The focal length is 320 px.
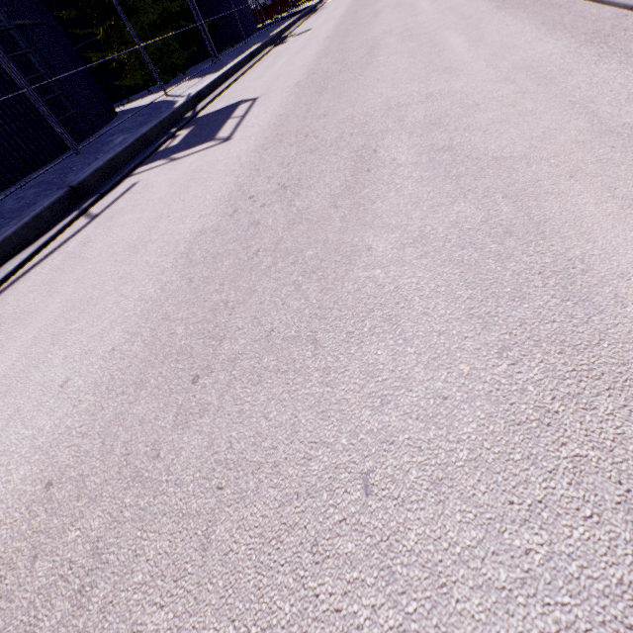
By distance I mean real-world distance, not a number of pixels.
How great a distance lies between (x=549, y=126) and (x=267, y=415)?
2.55 m

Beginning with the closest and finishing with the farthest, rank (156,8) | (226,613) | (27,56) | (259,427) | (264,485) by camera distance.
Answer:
(226,613)
(264,485)
(259,427)
(27,56)
(156,8)

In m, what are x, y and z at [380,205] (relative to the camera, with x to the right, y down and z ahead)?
(0.43, -0.74, 2.12)

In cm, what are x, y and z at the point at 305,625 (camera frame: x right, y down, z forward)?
(-3, 81, 83)

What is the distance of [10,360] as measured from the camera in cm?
231

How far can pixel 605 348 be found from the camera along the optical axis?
3.47 feet

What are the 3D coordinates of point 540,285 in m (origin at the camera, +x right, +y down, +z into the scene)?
(0.92, -0.13, 1.30)

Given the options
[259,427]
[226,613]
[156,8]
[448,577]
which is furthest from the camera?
[156,8]

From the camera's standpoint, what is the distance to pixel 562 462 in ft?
2.92

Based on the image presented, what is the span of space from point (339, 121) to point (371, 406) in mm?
3523

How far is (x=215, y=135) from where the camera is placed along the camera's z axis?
5.22 metres

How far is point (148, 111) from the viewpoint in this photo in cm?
1045

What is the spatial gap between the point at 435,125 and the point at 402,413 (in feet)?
8.58

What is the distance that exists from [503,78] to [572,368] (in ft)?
10.2

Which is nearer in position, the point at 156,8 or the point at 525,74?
the point at 525,74

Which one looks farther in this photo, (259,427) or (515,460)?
(259,427)

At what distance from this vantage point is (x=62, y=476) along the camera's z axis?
1431mm

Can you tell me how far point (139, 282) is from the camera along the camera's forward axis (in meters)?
2.49

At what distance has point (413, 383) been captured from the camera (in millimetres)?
1191

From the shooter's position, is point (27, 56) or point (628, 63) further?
point (27, 56)

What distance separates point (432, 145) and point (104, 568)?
120 inches

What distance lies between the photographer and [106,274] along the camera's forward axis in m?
2.80

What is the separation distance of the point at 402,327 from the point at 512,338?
41 centimetres
